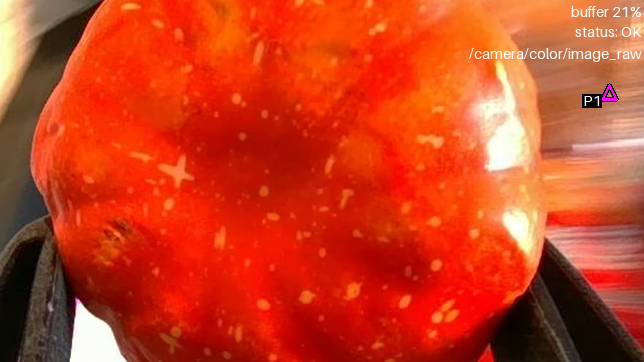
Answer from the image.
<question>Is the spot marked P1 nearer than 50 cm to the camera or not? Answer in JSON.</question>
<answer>{"estimate": true}</answer>
